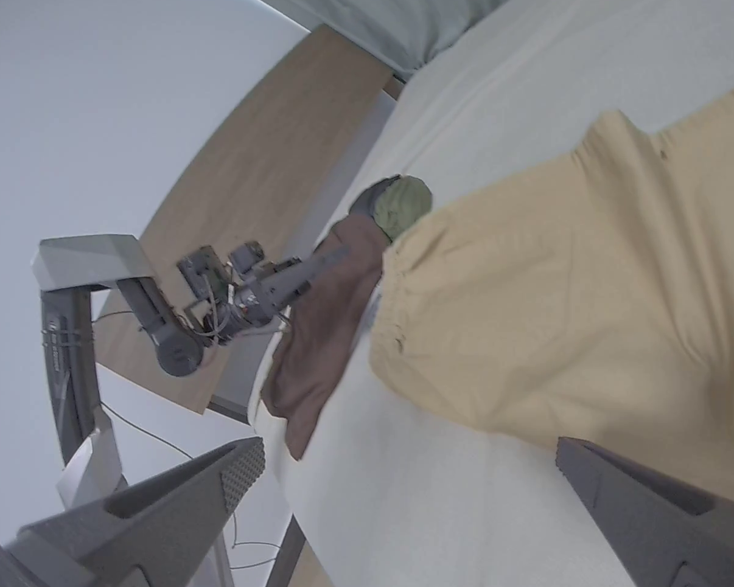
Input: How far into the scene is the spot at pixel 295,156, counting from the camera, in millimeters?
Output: The depth is 1027 mm.
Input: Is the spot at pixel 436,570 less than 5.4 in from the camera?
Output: No
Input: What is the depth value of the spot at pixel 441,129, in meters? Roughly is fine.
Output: 0.58 m from the camera.
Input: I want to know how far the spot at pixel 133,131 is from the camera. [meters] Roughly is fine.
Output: Roughly 0.85 m from the viewpoint.
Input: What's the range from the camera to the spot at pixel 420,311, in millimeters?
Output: The camera is 292 mm from the spot at pixel 420,311.
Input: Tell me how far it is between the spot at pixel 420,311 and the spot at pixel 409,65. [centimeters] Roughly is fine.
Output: Roughly 133 cm in a straight line.
